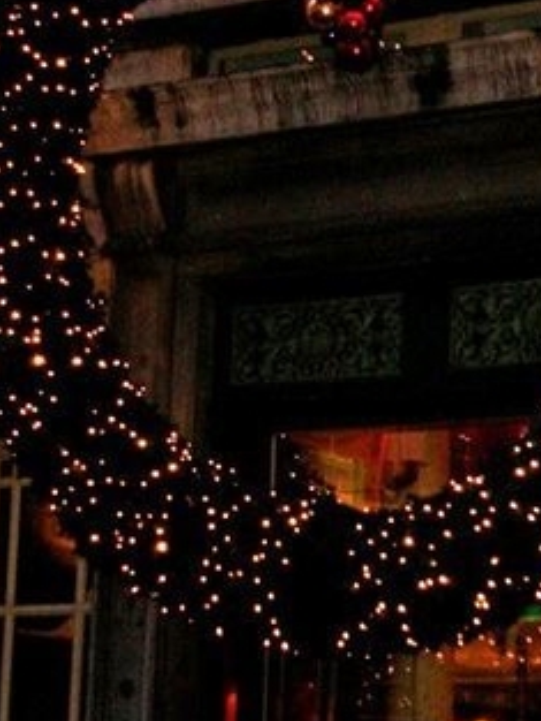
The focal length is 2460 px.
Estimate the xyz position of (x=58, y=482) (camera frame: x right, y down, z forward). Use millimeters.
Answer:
(-1031, 594, 12068)

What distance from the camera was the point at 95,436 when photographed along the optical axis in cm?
1197

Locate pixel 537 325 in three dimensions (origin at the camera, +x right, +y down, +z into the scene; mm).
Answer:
(1362, -176, 12535)

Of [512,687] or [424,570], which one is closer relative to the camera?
[424,570]

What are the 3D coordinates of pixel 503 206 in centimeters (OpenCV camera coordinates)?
(118, -78, 1250)

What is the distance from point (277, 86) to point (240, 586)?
286 centimetres

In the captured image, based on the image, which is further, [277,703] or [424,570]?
[277,703]

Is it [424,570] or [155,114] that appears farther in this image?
[155,114]

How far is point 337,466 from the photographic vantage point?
44.7 ft

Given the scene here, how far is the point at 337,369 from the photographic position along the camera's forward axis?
1310cm

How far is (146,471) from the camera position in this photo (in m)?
11.8

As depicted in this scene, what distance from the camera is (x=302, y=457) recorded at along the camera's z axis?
13.5 metres

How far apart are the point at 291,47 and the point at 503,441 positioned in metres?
2.44

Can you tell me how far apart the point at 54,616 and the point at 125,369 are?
201 centimetres

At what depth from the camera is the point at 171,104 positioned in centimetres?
1321

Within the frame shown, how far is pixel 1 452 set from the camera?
13.8 meters

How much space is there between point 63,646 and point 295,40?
354cm

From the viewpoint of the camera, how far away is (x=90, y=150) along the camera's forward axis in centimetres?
1353

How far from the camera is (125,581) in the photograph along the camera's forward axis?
1191 cm

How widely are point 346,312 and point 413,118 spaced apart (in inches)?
47.0

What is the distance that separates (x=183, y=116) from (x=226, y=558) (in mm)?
2787
